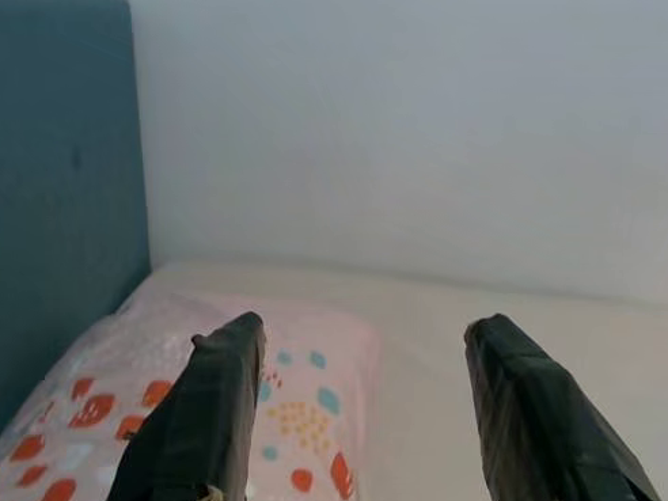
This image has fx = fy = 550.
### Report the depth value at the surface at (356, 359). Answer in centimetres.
61 centimetres.

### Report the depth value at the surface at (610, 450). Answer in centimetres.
7 centimetres.

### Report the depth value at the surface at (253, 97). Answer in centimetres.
89 centimetres.

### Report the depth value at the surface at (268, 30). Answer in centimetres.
85 centimetres.

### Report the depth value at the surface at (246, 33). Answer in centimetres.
85 centimetres.

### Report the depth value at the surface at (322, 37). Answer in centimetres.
85 centimetres.

